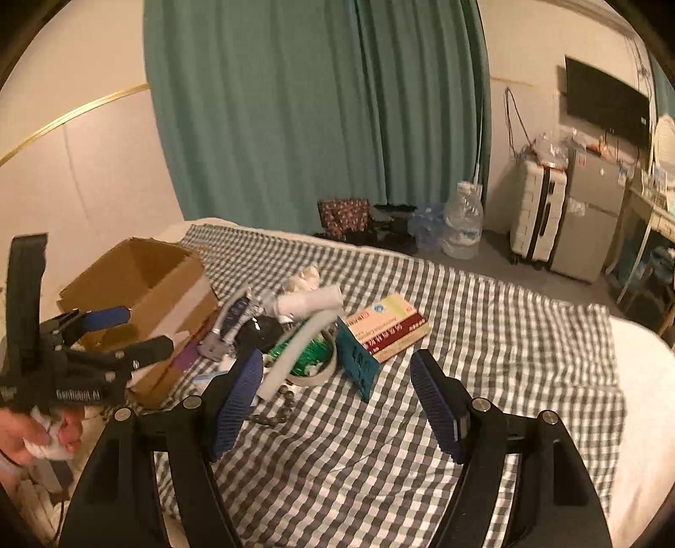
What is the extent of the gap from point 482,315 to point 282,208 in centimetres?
114.9

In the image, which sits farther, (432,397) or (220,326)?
(220,326)

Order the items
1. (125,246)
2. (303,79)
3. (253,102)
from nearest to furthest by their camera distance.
(125,246) < (253,102) < (303,79)

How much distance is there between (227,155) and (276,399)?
998mm

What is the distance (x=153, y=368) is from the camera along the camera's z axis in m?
0.280

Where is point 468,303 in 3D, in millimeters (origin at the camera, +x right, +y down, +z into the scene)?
(205, 32, 369)

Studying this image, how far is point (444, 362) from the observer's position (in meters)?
0.300

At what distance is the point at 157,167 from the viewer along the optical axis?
0.650m

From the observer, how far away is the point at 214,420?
0.071m

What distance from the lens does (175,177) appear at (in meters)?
0.819

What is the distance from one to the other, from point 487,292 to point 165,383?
1.711 ft

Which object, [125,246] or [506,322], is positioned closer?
[506,322]

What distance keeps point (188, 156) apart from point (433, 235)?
1.361m

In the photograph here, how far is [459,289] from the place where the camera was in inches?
15.15

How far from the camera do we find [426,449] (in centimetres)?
21.7

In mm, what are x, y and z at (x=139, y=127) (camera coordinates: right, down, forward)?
(-627, -493, 535)

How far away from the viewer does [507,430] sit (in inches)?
2.44

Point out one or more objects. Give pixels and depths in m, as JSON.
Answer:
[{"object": "white tube", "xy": [295, 354], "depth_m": 0.301}, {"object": "bed", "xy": [485, 337], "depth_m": 0.316}]
